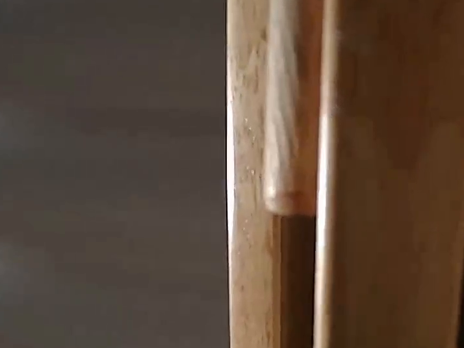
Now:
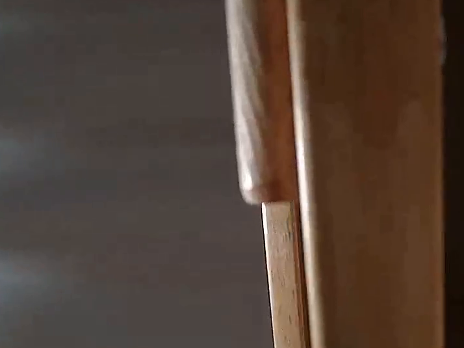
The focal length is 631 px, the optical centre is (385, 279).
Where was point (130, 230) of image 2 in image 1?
[98, 223]
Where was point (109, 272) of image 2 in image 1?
[71, 267]
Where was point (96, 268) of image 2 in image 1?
[57, 261]
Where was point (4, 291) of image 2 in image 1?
out of view
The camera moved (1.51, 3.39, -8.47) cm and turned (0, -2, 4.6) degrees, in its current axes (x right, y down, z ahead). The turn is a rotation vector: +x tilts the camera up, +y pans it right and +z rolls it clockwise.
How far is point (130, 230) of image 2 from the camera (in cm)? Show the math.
Match in image 1: (98, 223)
Lens distortion: too large to triangulate
Depth ~ 112.0 cm
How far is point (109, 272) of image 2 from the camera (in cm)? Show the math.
Match in image 1: (71, 267)
Lens distortion: too large to triangulate
Depth ~ 114.3 cm
